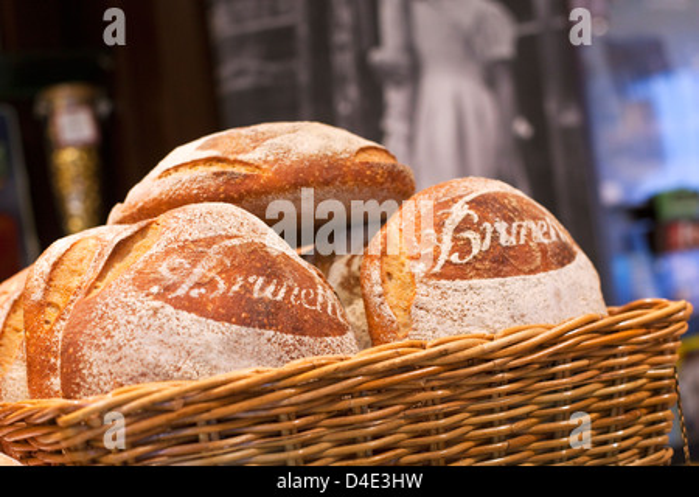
Q: The round bread loaf @ (x=174, y=305) is how far from the spot at pixel (x=399, y=427) in inches? Reply in plain English.
A: They're about 7.3 in apart.
Q: The spot at pixel (x=75, y=250) is how far from the spot at pixel (x=263, y=194) in inches? Reply in plain English.
A: They're about 6.7 in apart.
Q: The round bread loaf @ (x=174, y=305) closer than 10 in to the lens?
A: No
Q: So how far away from us is the spot at pixel (x=263, y=194) in this picture in inches? Reply in plain English.
A: Approximately 40.0 in.
Q: What's the depth of the spot at pixel (x=261, y=260) in this frame in inches? Reply in plain English.
A: Estimated at 35.4 in.
Q: please estimate depth for the spot at pixel (x=399, y=427)
Measure in inches. Reply in plain English.
A: The spot at pixel (x=399, y=427) sits about 32.7 in away.
Q: Could you estimate how far the spot at pixel (x=75, y=250) is from the camera in inches? Reply in plain English.
A: About 37.6 in from the camera.
